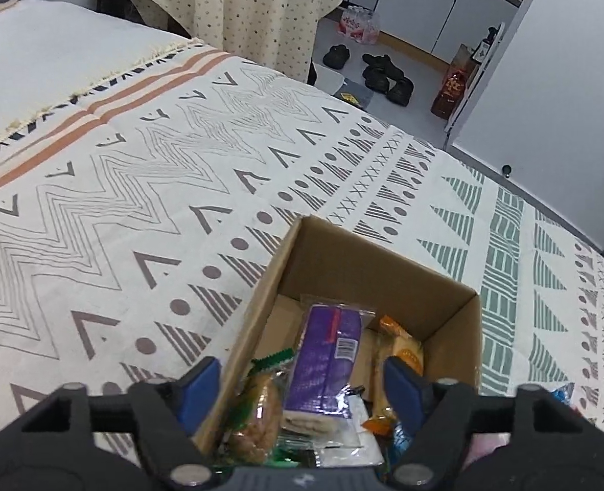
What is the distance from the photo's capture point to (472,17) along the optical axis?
2000mm

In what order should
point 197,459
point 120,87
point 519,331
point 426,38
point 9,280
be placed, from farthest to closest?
point 426,38 → point 120,87 → point 519,331 → point 9,280 → point 197,459

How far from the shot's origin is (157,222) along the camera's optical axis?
36.0cm

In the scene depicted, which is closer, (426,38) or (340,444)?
(340,444)

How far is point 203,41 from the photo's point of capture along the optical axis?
68.5 centimetres

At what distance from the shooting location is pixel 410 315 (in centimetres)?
30.5

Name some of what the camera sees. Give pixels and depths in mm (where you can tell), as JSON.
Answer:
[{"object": "purple pack", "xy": [328, 357], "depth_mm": 258}, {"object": "orange snack", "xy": [402, 347]}, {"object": "cardboard box", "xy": [359, 265], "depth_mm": 287}, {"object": "green cookie packet", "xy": [257, 418]}]

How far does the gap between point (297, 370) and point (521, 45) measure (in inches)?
57.26

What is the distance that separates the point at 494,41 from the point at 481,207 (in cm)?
128.4

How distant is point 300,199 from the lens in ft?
1.436

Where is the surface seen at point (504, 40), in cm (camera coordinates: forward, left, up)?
(118.6, -79.0, 82.2)

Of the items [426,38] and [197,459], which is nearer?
[197,459]

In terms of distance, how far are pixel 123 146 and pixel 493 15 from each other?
250.5 cm

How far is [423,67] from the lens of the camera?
2263 millimetres

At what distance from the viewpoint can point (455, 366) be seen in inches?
10.06

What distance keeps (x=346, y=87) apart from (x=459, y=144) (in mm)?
596

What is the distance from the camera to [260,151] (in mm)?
490

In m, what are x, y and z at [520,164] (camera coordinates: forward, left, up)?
(1.407, -0.926, 0.360)
